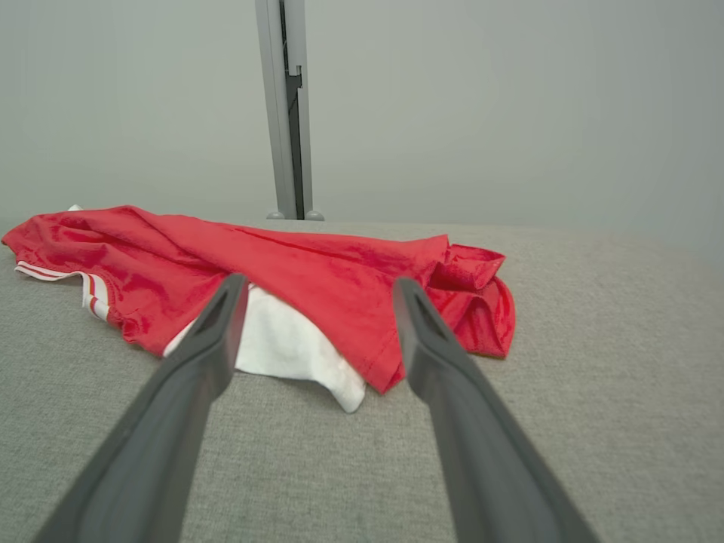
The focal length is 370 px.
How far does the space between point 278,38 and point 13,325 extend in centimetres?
55.1

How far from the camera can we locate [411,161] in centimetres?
67.9

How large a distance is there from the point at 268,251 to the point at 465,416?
0.238 m

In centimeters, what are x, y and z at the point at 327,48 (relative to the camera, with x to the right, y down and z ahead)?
(-5.5, -36.0, 58.7)

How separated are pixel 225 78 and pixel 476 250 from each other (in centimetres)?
53.6

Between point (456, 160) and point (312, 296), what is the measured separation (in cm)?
52.7

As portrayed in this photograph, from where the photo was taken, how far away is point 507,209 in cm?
72.0

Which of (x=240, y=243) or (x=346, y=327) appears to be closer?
(x=346, y=327)

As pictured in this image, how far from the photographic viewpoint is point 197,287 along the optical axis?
258 millimetres

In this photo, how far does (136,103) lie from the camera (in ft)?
2.040

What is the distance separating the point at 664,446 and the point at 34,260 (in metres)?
0.475

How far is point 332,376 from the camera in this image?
0.635 ft

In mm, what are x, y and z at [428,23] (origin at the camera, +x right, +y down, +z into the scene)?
(102, -381, 568)

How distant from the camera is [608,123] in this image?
0.638 meters

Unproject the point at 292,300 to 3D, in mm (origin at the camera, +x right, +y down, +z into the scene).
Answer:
(-44, 18, 231)

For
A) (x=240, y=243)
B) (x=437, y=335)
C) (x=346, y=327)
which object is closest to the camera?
(x=437, y=335)

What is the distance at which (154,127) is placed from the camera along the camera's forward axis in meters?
0.643

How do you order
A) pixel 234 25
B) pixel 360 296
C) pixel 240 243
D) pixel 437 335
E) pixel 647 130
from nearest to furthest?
pixel 437 335
pixel 360 296
pixel 240 243
pixel 234 25
pixel 647 130

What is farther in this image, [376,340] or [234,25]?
[234,25]

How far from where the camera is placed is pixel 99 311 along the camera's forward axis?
0.245m

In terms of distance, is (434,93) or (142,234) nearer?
(142,234)

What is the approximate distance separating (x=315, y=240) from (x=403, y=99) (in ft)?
1.438

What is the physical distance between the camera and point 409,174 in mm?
691
